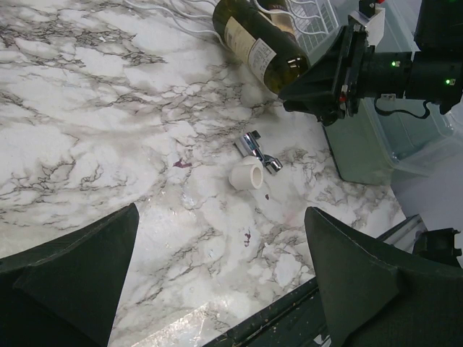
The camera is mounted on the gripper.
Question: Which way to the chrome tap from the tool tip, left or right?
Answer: For the chrome tap, it's right.

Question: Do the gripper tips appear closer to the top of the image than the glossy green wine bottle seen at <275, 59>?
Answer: No.

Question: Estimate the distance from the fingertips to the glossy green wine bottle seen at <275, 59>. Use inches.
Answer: Around 12.6 inches, I'd say.

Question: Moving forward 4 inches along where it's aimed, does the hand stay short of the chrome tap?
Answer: yes

